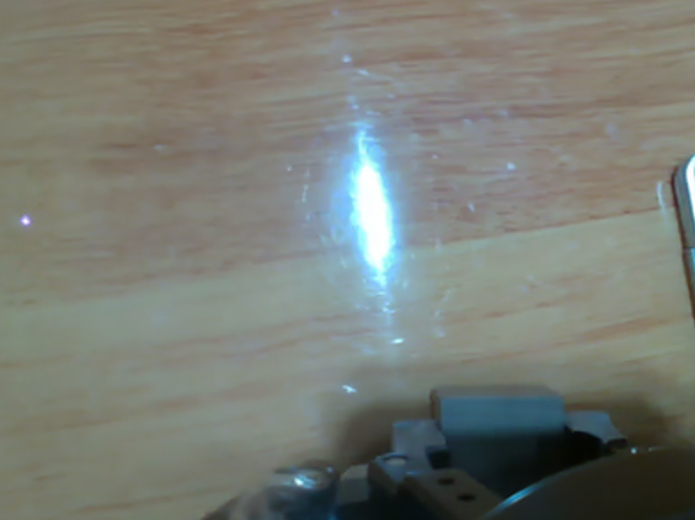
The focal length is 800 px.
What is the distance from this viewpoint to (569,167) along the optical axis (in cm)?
24.1

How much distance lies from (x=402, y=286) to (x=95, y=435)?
10.1 centimetres

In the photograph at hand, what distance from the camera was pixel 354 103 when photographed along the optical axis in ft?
0.804

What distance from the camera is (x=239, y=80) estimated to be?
24.7 cm

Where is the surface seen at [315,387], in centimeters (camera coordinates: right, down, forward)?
(-1.0, 3.8, 23.9)

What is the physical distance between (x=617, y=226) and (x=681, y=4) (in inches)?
2.78

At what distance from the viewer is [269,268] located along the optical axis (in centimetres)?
24.2

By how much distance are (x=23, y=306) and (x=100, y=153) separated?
0.169ft

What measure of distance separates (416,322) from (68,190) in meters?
0.113

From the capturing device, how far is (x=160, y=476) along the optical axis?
23.9cm

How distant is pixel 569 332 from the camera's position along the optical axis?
0.238 metres

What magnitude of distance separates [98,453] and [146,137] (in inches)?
3.77

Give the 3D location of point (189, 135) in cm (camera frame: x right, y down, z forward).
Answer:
(-4.8, -3.8, 24.6)

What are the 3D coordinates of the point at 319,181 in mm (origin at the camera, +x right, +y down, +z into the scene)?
(-9, -24, 244)

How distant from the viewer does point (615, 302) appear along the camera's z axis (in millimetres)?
238

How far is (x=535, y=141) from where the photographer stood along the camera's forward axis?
242mm

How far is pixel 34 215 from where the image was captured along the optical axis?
0.807 ft

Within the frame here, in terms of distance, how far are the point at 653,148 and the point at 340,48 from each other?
0.099 metres
